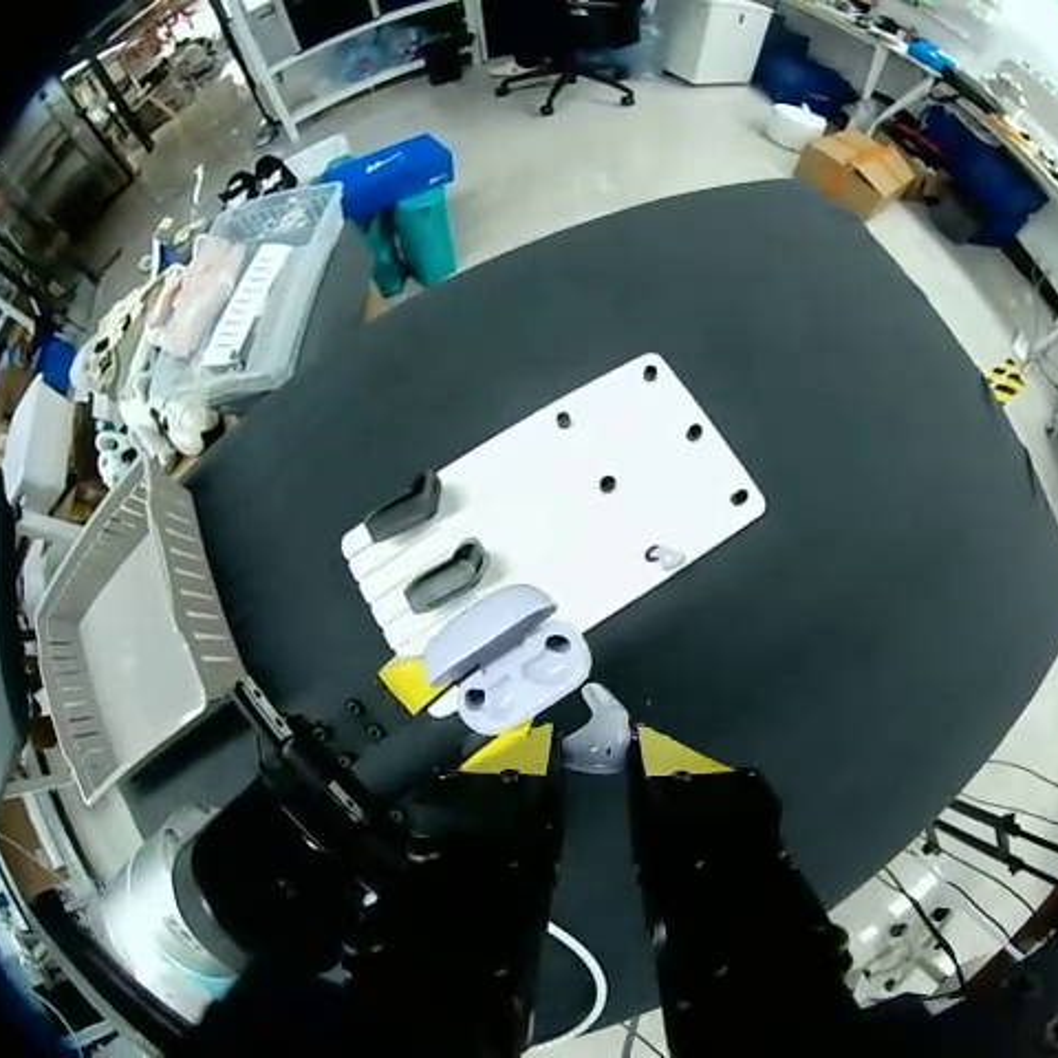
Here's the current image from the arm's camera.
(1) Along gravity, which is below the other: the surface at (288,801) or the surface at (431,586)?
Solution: the surface at (431,586)
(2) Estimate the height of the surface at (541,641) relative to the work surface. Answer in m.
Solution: 0.186m
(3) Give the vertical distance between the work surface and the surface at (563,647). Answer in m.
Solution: 0.182m
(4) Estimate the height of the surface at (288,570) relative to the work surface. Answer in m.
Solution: 0.000m
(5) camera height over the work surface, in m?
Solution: 0.338m
